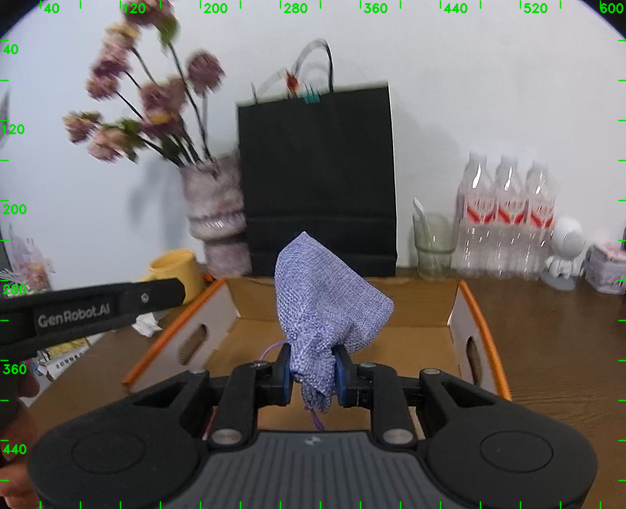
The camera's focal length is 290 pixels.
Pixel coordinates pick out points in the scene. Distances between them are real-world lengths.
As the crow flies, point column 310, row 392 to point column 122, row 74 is 0.520 metres.
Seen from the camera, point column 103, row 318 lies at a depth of 0.093 metres.
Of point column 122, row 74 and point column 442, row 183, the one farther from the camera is point column 442, row 183.
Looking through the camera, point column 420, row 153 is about 0.469 metres away.
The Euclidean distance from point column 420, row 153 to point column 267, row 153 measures 0.271 metres.
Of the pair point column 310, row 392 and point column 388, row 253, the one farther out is point column 388, row 253.
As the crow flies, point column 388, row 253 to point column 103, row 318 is 0.414 metres.
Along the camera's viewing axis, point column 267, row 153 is 0.437 metres out.
